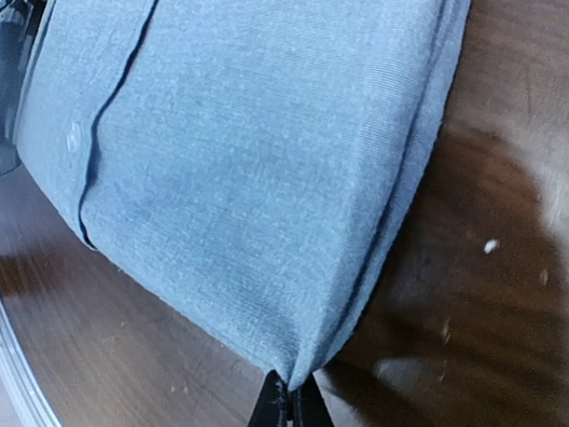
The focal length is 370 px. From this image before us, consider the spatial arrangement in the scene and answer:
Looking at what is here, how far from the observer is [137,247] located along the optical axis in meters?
0.121

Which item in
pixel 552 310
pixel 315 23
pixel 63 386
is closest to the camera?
pixel 552 310

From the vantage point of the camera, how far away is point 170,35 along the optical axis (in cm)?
12.3

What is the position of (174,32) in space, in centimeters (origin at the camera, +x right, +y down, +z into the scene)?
(-4.2, -6.8, 12.2)

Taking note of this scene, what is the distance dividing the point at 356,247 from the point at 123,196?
9.7cm

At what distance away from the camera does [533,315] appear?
0.072 metres

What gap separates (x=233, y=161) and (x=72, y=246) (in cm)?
15.0

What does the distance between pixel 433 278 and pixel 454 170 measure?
27 millimetres

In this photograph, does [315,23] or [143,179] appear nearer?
[315,23]

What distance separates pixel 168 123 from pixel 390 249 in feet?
0.276

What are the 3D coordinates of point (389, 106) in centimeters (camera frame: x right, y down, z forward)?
(2.3, -2.4, 7.7)

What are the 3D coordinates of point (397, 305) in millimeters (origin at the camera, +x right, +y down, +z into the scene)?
(30, 25, 92)

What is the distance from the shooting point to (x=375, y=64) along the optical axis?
7.9 centimetres

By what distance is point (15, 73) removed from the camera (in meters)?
0.273

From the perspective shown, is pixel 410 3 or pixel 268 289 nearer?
pixel 410 3

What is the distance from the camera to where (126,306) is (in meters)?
0.162

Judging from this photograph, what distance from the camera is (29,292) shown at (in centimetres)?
25.3

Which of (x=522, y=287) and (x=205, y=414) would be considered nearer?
(x=522, y=287)

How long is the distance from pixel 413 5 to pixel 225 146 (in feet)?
0.213

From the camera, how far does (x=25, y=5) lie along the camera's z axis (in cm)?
24.8

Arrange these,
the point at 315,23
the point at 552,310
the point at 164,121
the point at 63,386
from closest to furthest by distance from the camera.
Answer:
the point at 552,310 → the point at 315,23 → the point at 164,121 → the point at 63,386

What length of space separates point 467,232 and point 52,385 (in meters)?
0.313

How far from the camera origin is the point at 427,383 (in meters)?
0.086
